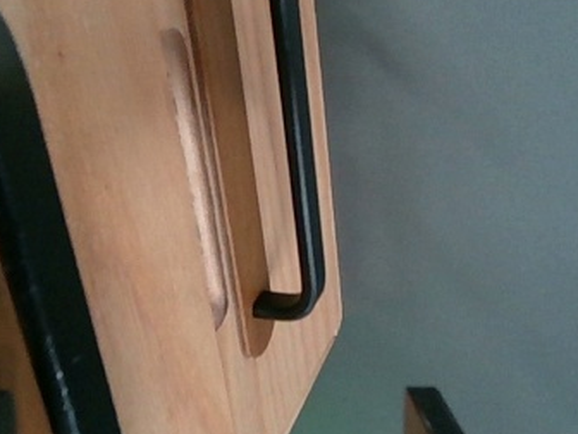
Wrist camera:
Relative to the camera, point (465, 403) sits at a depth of 17.5 in.
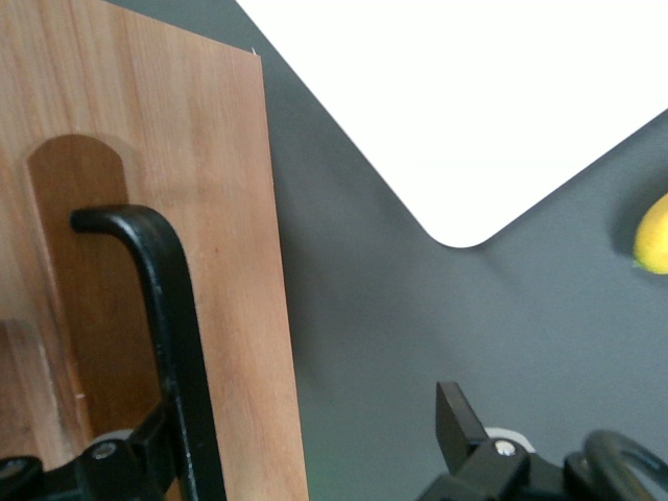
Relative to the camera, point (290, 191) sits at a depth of 16.1 in.
